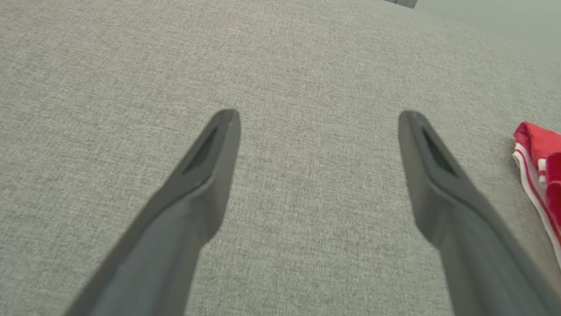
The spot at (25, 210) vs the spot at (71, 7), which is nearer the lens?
the spot at (25, 210)
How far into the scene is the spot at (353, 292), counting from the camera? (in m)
0.184 metres
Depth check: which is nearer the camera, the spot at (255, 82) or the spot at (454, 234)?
the spot at (454, 234)
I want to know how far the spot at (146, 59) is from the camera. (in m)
0.252 metres
